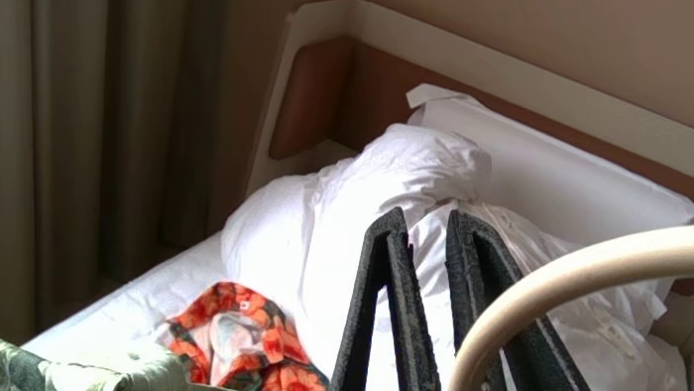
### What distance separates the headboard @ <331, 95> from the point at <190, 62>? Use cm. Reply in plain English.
Going straight from the headboard @ <331, 95> to the point at <190, 62> covers 63.1 cm.

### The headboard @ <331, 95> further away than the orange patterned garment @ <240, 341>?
Yes.

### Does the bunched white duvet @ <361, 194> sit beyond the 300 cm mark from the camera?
No.

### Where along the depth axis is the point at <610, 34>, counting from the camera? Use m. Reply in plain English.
The point at <610, 34> appears at a camera distance of 1.533 m.

